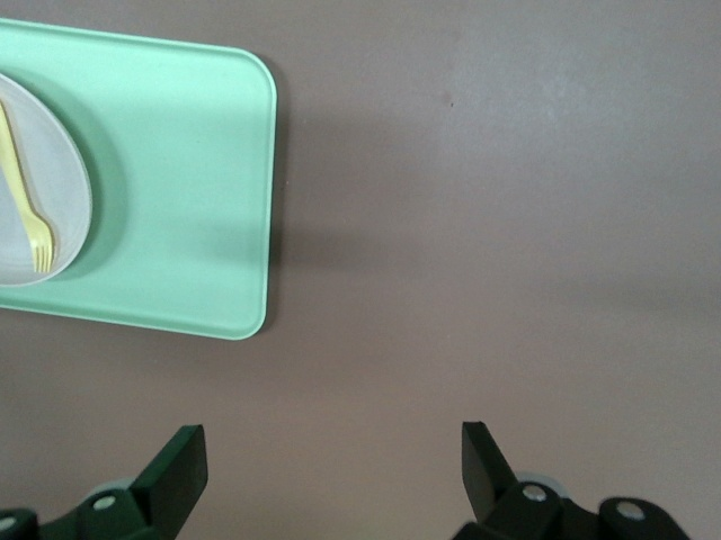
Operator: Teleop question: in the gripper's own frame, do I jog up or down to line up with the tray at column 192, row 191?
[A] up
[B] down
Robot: A
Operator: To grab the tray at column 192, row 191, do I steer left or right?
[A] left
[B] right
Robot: A
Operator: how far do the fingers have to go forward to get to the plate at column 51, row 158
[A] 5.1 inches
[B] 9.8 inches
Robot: B
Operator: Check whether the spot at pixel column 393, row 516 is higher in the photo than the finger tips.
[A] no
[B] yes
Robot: A
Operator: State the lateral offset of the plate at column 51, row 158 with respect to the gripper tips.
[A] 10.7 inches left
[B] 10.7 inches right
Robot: A
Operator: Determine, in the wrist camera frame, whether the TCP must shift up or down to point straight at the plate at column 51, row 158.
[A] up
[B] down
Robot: A
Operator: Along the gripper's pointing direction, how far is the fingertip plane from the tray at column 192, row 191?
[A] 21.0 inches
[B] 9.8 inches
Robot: B
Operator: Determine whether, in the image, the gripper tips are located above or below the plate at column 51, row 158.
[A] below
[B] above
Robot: A
